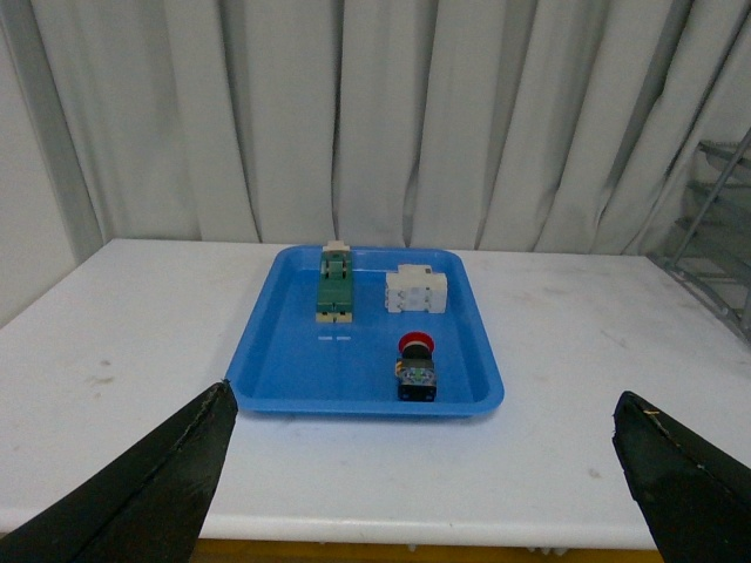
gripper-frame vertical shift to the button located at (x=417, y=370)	22.3 cm down.
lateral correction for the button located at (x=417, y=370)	Right.
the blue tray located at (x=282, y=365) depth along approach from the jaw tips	31.4 cm.
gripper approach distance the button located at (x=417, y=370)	27.4 cm.
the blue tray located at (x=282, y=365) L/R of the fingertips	Left.
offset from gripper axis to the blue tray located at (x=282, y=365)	10.7 cm to the left, then 25.0 cm down.
